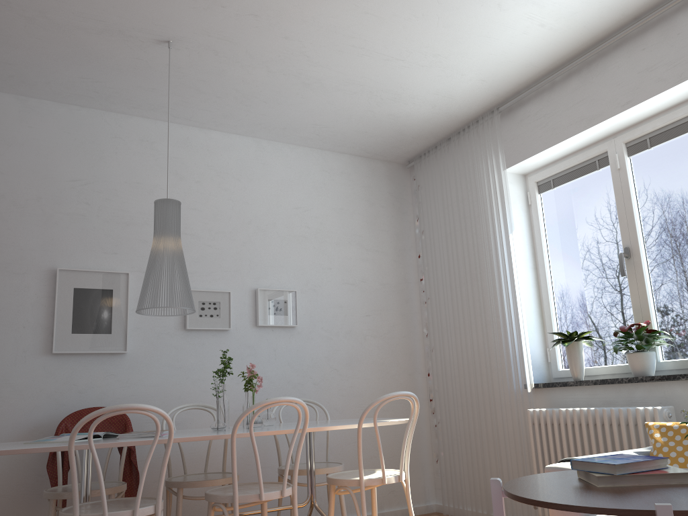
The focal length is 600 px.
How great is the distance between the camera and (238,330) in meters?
4.22

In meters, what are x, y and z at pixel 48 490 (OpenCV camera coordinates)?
(-1.54, 1.16, 3.11)

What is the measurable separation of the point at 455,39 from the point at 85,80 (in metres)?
2.27

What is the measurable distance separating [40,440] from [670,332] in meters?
3.35

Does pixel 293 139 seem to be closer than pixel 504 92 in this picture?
No

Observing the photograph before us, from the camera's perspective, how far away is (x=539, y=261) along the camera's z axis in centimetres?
422

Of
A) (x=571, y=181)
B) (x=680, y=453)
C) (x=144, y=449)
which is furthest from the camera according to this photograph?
(x=571, y=181)

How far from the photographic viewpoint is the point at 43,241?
371cm

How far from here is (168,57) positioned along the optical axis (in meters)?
3.50

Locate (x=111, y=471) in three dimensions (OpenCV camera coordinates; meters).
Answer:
(-1.42, 1.24, 3.63)

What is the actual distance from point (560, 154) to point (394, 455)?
99.7 inches

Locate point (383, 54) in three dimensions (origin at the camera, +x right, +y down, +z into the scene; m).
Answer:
(0.24, -1.29, 3.59)

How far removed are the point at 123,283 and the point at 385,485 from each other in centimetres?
243

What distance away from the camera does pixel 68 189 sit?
3.86 meters

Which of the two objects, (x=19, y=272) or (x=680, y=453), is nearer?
(x=680, y=453)

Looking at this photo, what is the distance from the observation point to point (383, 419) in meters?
3.39

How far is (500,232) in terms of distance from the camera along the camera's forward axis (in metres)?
4.17

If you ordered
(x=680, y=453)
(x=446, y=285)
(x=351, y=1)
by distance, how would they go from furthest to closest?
1. (x=446, y=285)
2. (x=351, y=1)
3. (x=680, y=453)

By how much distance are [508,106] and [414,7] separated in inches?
51.8

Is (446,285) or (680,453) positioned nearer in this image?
(680,453)

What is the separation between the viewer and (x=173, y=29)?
128 inches

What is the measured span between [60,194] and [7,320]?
0.85 m

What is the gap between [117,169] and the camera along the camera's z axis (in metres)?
4.04
